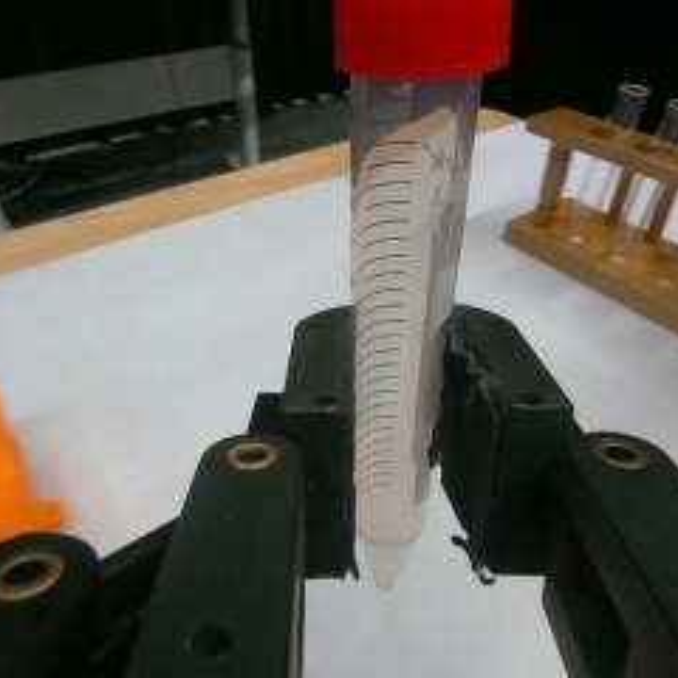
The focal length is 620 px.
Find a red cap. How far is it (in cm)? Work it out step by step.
Location: (405, 38)
Edge pixels: (337, 39), (509, 39)
Span in the image = 509 − 337 = 172 px
Actual span ≈ 1.9 cm
Distance = focal length × actual span ÷ span in the image = 620 × 1.9 ÷ 172 = 6.8 cm
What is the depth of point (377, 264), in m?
0.08
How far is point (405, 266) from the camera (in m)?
0.08
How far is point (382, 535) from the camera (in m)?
0.10
